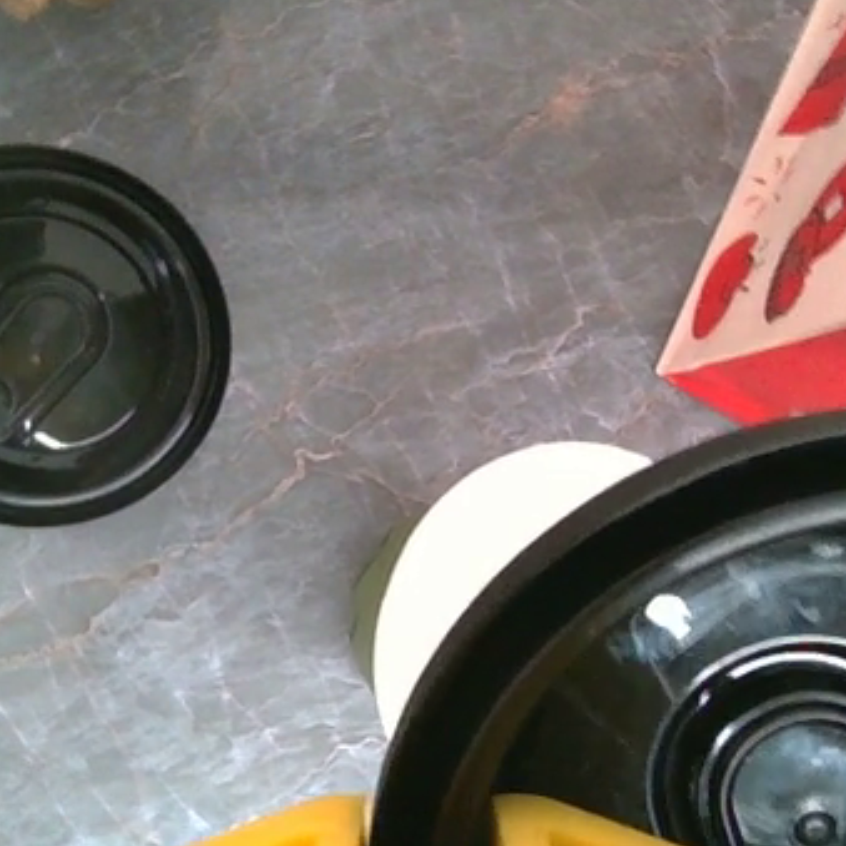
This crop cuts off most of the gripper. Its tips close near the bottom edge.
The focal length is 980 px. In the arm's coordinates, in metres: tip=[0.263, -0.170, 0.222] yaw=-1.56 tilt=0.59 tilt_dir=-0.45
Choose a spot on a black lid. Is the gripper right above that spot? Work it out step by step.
Black lid: pixel (26, 315)
Where the gripper would land: (429, 842)
Offset right in the image ≈ -0.056 m
Offset up in the image ≈ 0.087 m
Image right, in the arm's axes = (cos(yaw), sin(yaw)) = (cos(-1.56), sin(-1.56)) = (0.011, -1.000)
Image up, in the arm's axes = (-sin(yaw), cos(yaw)) = (1.000, 0.011)
Move = offset right × image right + offset up × image up = -0.056 × (0.011, -1.000) + 0.087 × (1.000, 0.011) = (0.086, 0.057) m
Goal = tip + move = (0.263, -0.170) + (0.086, 0.057) = (0.349, -0.113) m
Length of the move = √(0.086² + 0.057²) = 0.103 m
Lined up (within 0.02 m)? 0.103 ≥ 0.02, so no
